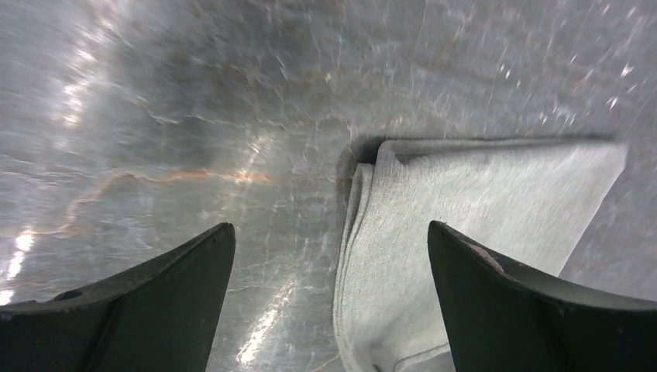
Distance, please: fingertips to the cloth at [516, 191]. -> The gap from the gripper tips to the cloth is around 7.8 in.
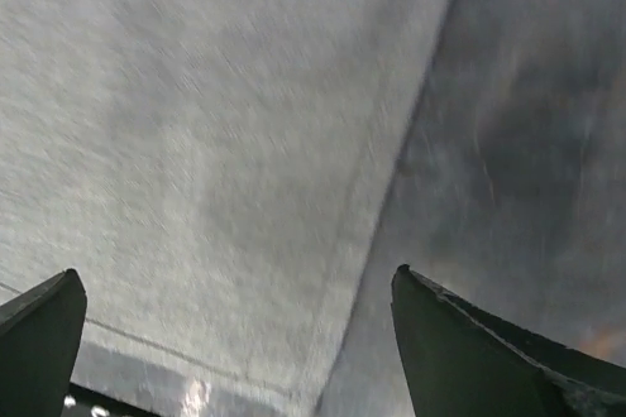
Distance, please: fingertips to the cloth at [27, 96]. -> The gap from the gripper tips to the cloth is around 4.3 in.
